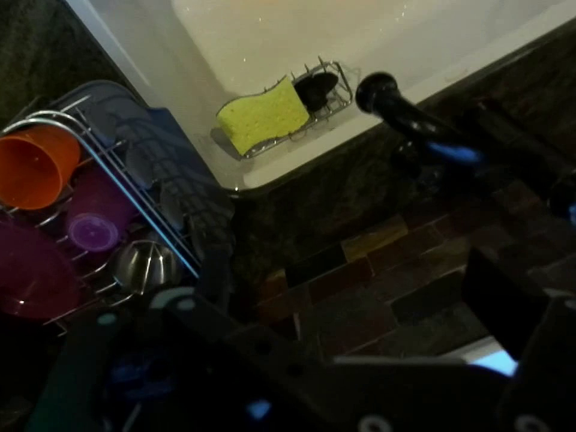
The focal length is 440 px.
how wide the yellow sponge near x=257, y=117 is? Approximately 66 mm
